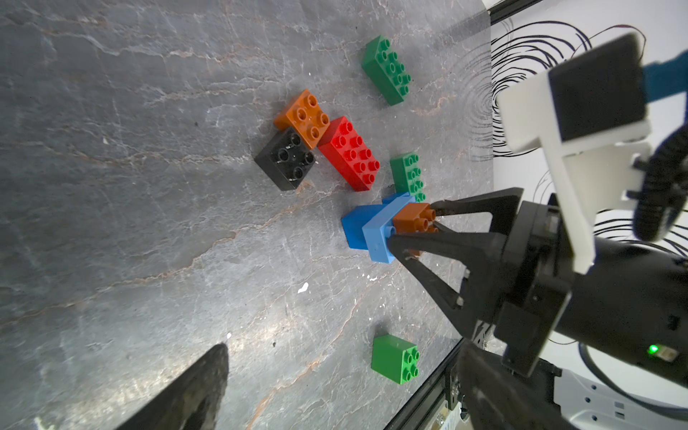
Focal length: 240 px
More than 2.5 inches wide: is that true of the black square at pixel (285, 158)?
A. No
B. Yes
A

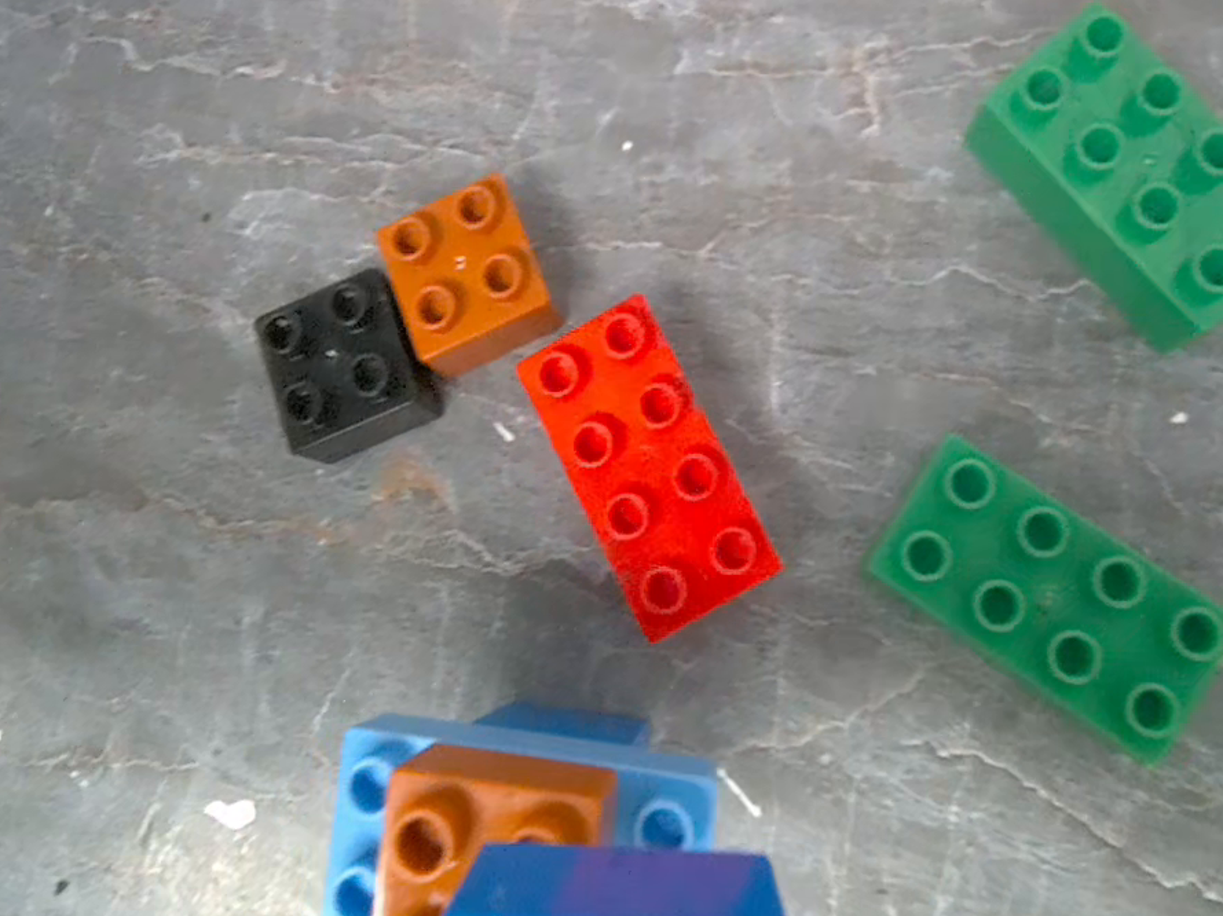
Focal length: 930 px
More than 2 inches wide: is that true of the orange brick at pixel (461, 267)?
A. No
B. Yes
A

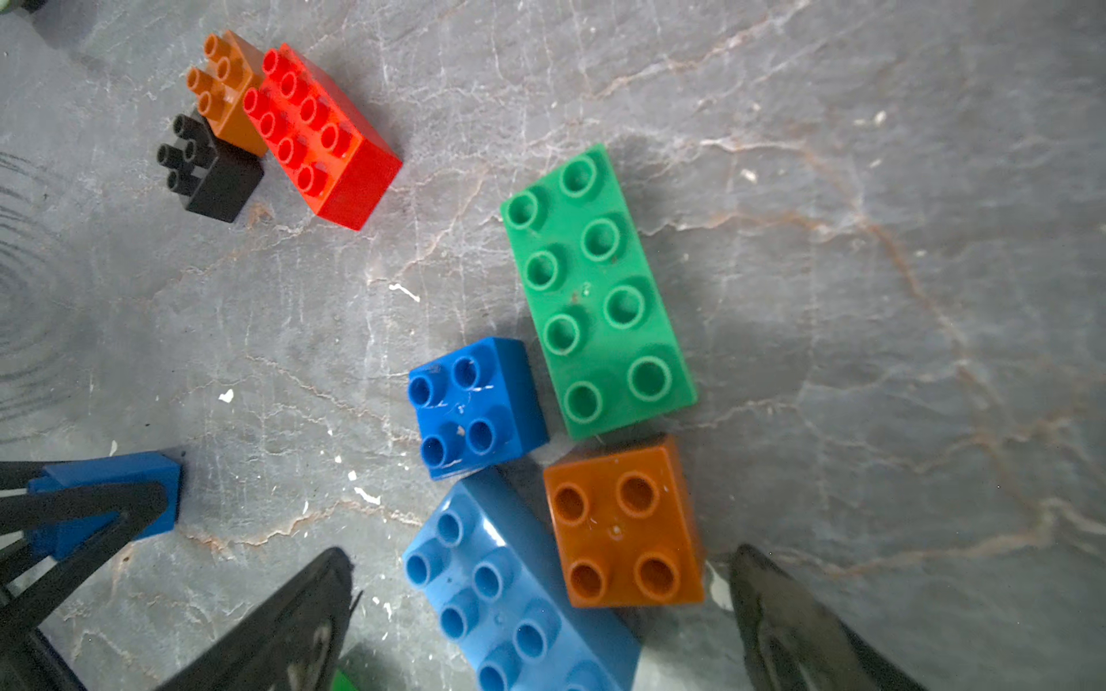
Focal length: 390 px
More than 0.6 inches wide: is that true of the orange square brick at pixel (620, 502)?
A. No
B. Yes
B

